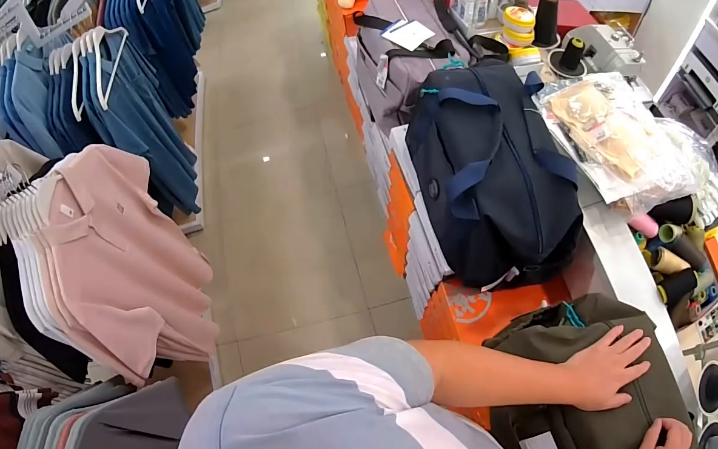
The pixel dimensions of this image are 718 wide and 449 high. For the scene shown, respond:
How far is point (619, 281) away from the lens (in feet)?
2.04

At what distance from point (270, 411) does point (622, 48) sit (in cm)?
122.3

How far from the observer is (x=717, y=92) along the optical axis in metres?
1.21

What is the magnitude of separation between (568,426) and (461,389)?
26.1 centimetres

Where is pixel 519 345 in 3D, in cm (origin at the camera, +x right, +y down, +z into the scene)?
(26.2, 20.4, 56.0)

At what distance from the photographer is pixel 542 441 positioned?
0.50 meters

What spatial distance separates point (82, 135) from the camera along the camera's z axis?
32.37 inches

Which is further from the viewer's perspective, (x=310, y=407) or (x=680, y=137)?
(x=680, y=137)

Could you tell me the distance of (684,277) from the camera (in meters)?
0.59

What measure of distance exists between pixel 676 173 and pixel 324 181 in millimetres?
1511

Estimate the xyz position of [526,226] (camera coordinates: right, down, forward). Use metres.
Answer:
(0.294, 0.004, 0.617)

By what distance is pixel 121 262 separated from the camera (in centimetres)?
73.1

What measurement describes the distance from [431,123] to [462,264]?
303 millimetres

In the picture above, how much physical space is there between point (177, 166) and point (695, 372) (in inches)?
65.21

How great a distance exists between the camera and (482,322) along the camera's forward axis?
82.3 cm

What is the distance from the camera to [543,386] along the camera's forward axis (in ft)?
1.36

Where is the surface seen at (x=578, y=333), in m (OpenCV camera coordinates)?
(0.353, 0.182, 0.516)

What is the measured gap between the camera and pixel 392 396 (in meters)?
0.25

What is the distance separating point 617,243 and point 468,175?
39.5 cm
